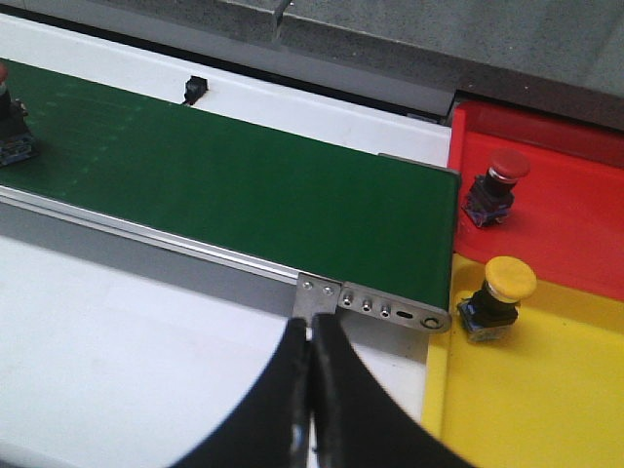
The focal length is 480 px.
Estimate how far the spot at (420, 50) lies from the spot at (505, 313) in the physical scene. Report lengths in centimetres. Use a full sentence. The actual distance between the spot at (505, 313) and the spot at (420, 50) is close to 30.9 centimeters.
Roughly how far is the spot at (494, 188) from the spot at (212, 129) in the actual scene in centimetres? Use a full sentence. The straight-line distance between the spot at (494, 188) and the spot at (212, 129) is 26.9 centimeters.
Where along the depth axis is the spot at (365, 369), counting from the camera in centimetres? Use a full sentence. From where the picture was taken, the spot at (365, 369) is about 8.8 centimeters away.
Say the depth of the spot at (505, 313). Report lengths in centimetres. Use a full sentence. The distance between the lens and the spot at (505, 313) is 37.3 centimeters.
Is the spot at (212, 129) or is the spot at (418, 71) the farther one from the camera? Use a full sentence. Between the spot at (212, 129) and the spot at (418, 71), the object deeper in the scene is the spot at (418, 71).
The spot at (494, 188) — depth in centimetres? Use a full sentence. From the lens, the spot at (494, 188) is about 45.2 centimeters away.
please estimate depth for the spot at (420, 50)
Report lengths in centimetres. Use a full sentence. The camera sees the spot at (420, 50) at a depth of 53.5 centimeters.
